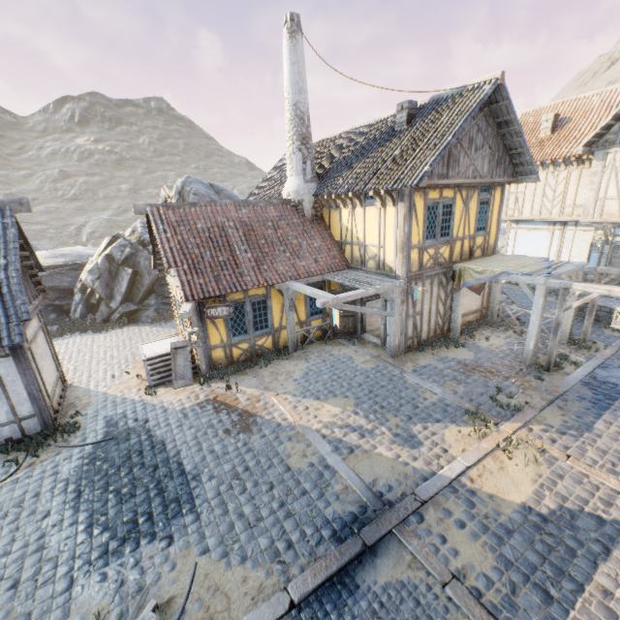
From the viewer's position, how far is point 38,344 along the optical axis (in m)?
9.05

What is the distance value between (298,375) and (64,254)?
2356 cm

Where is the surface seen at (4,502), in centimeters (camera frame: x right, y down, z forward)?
(-643, 405, 652)

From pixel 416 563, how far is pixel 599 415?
6589mm

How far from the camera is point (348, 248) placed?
12.6m

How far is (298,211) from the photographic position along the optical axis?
13.1 meters

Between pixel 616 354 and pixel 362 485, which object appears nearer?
pixel 362 485

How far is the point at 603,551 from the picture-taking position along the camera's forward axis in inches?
197

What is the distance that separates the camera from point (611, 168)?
43.4ft

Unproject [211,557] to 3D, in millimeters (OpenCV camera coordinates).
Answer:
(-1666, 4195, 5254)

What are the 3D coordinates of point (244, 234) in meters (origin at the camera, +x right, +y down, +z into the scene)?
(-2.44, -2.80, 11.57)

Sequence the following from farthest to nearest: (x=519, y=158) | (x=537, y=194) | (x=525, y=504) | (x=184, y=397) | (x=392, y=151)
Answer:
(x=537, y=194) > (x=519, y=158) > (x=392, y=151) > (x=184, y=397) > (x=525, y=504)

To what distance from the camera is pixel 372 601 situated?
4578 mm

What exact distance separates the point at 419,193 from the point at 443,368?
5.87 m

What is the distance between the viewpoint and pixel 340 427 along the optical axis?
8086mm

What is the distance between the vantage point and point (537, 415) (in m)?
8.10

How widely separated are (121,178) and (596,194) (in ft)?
258

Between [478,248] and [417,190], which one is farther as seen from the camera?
[478,248]

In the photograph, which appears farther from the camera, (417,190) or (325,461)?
(417,190)

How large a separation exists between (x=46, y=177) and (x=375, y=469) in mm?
79544

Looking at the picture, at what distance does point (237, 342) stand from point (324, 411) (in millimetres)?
4264

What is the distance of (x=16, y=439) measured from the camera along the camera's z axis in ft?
26.8

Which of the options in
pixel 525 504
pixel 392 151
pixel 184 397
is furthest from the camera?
pixel 392 151
